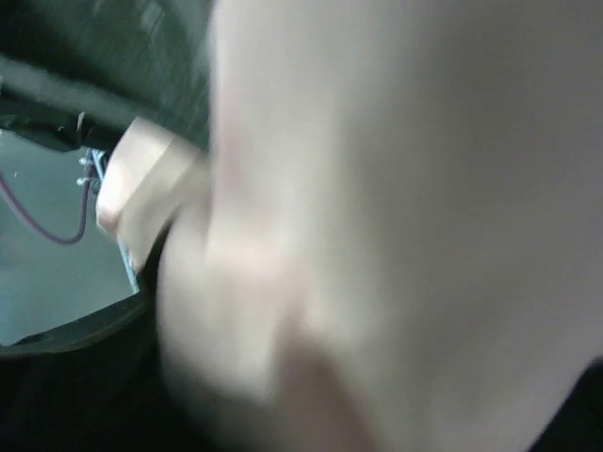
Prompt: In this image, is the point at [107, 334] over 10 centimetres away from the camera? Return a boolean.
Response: false

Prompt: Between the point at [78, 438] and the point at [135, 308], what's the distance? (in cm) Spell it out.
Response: three centimetres

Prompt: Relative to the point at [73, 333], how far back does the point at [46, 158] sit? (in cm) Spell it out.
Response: forty-eight centimetres

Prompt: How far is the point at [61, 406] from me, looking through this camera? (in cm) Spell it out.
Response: six centimetres

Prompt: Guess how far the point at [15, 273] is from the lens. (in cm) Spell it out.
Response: fifty-eight centimetres

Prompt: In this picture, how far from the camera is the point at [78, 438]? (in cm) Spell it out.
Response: seven centimetres

